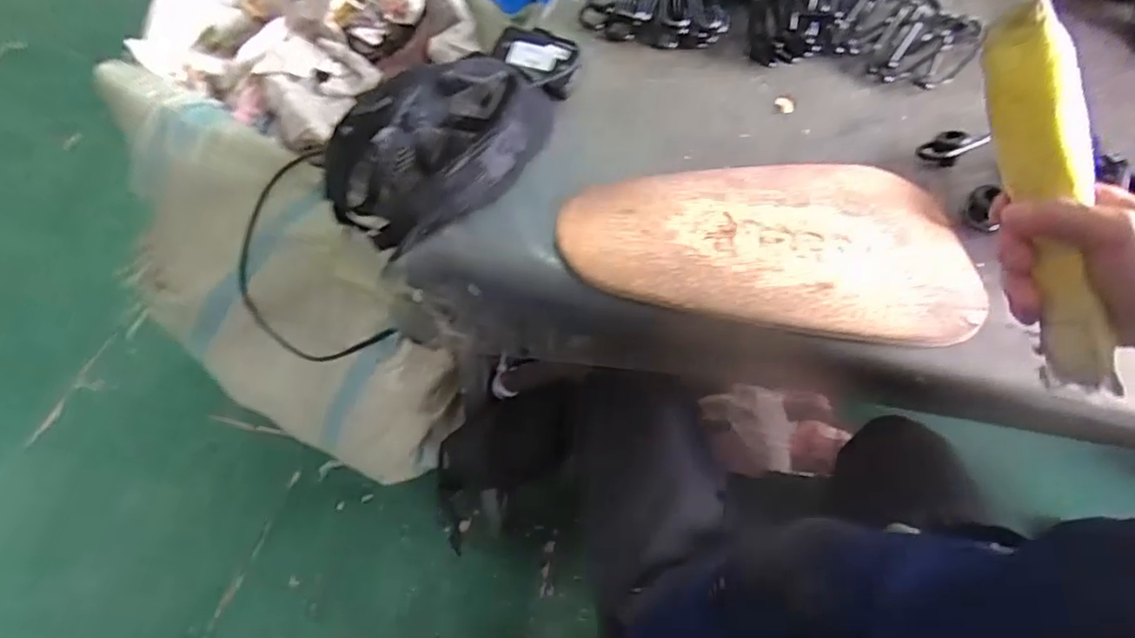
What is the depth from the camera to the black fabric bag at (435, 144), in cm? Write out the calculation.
Edges: (327, 199), (578, 49)
True size across the line of sight ≈ 27.2 cm
Apparent size = √((578 − 327)² + (199 − 49)²) = 292 px
Focal length ≈ 630 px
Depth = focal length × true size ÷ apparent size = 630 × 27.2 ÷ 292 = 58.7 cm
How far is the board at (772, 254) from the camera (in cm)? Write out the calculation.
Edges: (556, 219), (979, 273)
True size across the line of sight ≈ 37.0 cm
Apparent size = √((979 − 556)² + (273 − 219)²) = 426 px
Depth = focal length × true size ÷ apparent size = 630 × 37.0 ÷ 426 = 54.7 cm
